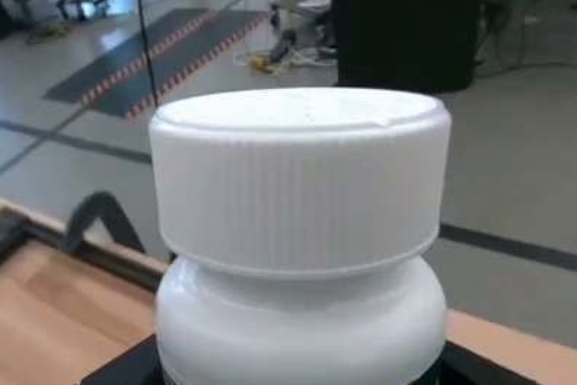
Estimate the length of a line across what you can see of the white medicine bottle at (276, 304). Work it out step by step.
Real span ≈ 4.8 cm
Edge pixels: (156, 304), (445, 304)
Apparent span = 445 − 156 = 289 px
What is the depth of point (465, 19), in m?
2.010
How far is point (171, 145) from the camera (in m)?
0.065
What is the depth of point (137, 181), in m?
2.321
